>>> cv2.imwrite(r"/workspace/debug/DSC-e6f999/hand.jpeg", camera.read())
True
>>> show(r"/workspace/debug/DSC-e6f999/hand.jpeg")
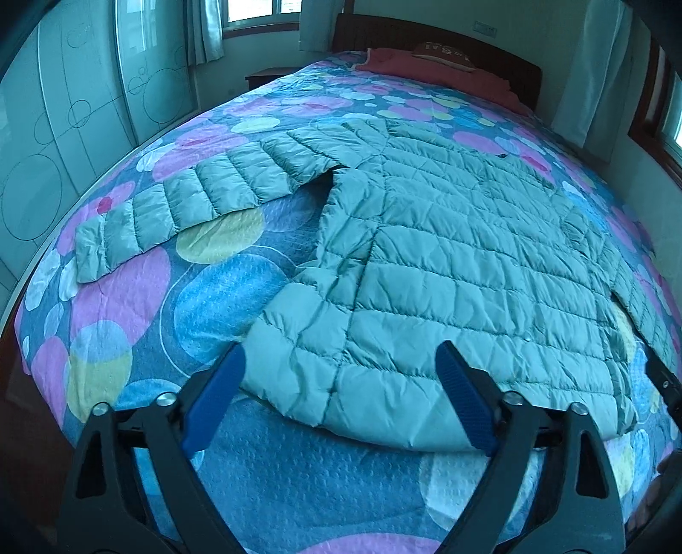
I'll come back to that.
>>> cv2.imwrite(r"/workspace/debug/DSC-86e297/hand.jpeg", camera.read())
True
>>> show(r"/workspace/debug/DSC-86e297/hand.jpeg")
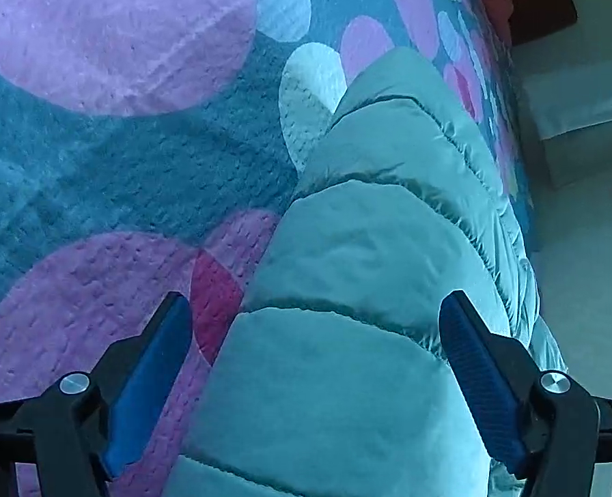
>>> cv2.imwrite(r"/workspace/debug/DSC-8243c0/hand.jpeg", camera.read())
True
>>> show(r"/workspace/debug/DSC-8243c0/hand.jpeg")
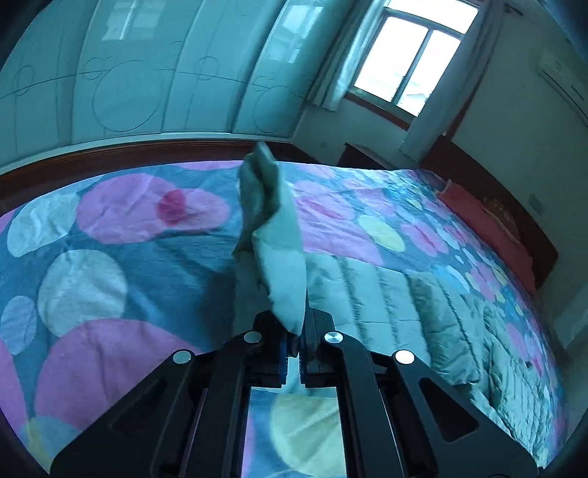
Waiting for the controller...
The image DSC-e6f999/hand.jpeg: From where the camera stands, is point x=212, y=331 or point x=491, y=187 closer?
point x=212, y=331

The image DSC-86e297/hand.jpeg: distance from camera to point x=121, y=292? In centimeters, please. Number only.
13.0

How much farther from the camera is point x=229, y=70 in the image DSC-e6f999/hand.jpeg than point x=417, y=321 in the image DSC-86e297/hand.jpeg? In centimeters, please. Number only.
142.6

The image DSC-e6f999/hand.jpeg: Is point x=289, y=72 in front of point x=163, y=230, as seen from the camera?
Nope

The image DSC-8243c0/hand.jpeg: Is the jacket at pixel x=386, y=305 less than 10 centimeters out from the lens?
Nope

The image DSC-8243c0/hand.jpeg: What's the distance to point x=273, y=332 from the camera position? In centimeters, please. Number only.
7.8

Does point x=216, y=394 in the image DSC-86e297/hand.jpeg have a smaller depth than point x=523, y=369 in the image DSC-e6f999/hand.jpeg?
Yep

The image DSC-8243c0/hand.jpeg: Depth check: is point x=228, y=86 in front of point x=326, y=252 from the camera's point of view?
Nope

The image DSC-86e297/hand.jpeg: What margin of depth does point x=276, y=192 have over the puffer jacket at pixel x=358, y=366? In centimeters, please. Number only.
8.8

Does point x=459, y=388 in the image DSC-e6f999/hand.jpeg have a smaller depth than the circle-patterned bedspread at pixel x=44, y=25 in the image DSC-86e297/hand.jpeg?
Yep

